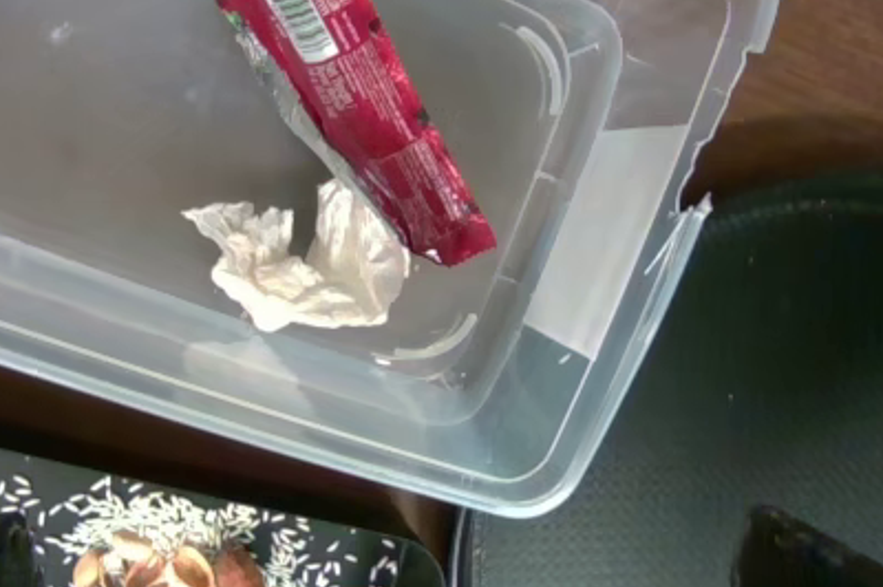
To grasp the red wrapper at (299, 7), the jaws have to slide left.
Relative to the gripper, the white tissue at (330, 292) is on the left.
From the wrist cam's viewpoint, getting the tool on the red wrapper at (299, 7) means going up.
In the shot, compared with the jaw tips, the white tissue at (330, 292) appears higher.
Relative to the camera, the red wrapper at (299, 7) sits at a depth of 270 millimetres.
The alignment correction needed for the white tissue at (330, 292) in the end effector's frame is 23 millimetres to the left and 47 millimetres down.
